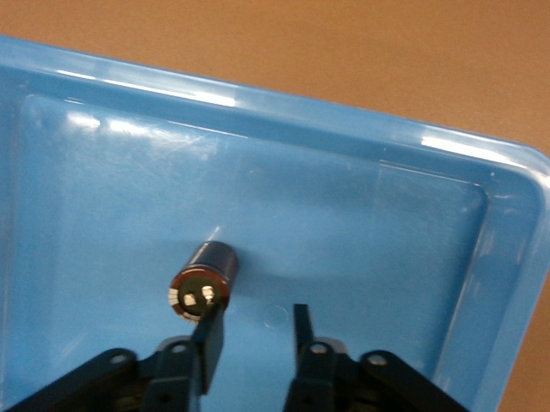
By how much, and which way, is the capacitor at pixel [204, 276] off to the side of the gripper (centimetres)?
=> left 2.5
